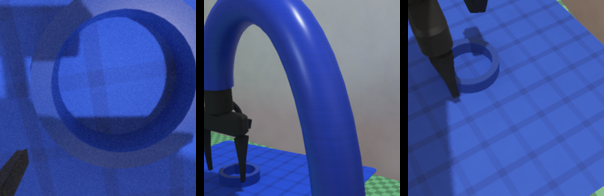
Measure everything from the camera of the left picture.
Operator: What forward distance along the gripper's axis separates the fingertips from the roll of tape?
1. 0.02 meters
2. 0.01 meters
Robot: 2
Operator: What lateral and vertical jog brings the TCP onto the line toward the roll of tape?
1. left: 0.03 meters, then down: 0.02 meters
2. right: 0.03 meters, then up: 0.02 meters
3. right: 0.03 meters, then down: 0.02 meters
4. left: 0.03 meters, then up: 0.02 meters
Robot: 2
